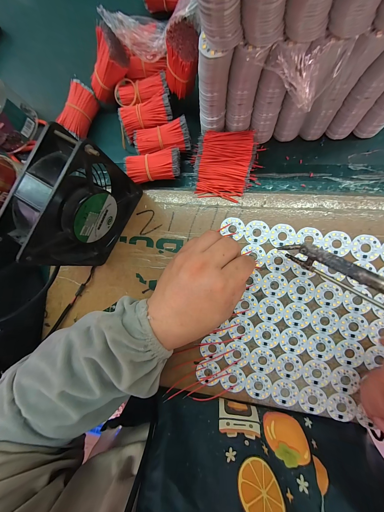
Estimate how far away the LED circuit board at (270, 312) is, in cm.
23.8
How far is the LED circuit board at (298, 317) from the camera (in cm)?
23.3
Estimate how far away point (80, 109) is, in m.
0.26
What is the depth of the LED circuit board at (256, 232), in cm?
24.6
